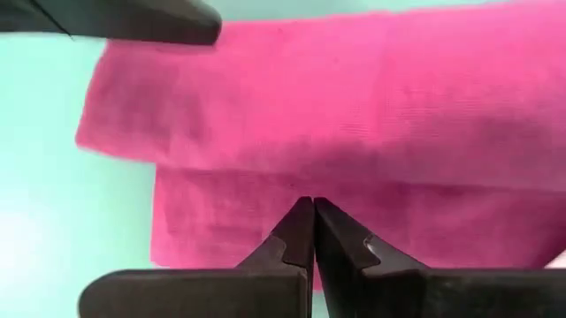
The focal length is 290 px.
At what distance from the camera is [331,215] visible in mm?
88

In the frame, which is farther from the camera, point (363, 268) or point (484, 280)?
point (363, 268)

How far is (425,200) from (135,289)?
0.359 ft

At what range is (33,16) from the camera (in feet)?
0.243

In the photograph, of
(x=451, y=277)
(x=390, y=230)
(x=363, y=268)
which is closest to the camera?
(x=451, y=277)

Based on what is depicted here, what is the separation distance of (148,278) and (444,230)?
0.113 meters

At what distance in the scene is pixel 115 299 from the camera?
0.036 m

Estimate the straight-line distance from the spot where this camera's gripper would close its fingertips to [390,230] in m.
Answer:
0.036

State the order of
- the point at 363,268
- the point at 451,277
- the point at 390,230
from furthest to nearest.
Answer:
the point at 390,230 → the point at 363,268 → the point at 451,277

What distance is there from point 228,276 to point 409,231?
0.101 meters

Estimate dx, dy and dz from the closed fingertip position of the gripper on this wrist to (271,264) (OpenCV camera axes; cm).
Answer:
(-1.3, 0.3, -5.0)

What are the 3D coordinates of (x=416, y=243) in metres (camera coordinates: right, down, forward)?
(0.054, 0.034, 0.117)

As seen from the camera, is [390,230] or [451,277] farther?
[390,230]

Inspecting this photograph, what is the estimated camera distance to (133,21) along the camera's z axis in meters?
0.073

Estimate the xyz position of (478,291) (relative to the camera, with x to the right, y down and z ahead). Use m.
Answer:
(0.024, 0.016, 0.036)

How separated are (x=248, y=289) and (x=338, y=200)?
0.092m

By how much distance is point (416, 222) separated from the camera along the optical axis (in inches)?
4.56

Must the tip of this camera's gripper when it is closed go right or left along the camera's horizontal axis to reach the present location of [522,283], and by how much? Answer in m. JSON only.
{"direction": "right", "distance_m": 0.019}

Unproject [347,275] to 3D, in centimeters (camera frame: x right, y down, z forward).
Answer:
(1.4, 2.6, 6.5)

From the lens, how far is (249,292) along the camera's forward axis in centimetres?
3.6

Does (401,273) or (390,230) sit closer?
(401,273)

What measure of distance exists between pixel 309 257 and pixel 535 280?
0.040m

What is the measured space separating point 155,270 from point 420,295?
0.113ft

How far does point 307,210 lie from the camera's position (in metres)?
0.092

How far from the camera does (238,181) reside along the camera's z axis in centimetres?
13.6

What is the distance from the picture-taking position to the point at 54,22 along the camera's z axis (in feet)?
0.246
